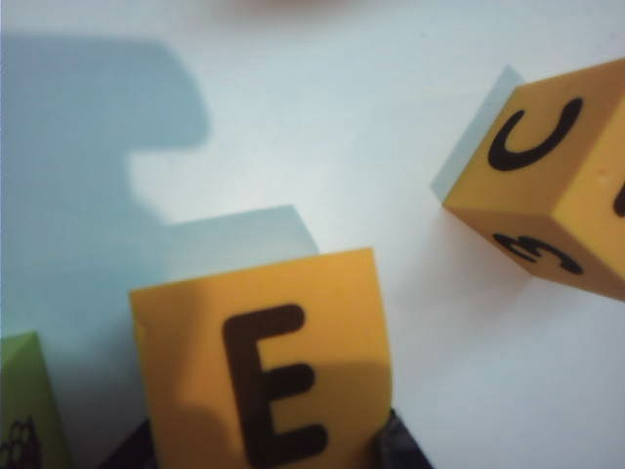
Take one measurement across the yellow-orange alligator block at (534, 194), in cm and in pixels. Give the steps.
Physical span ≈ 6.6 cm
Edge pixels: (534, 82), (534, 274)
Span in the image = 274 − 82 = 192 px
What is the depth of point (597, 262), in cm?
11.8
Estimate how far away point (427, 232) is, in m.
0.155
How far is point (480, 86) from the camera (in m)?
0.154
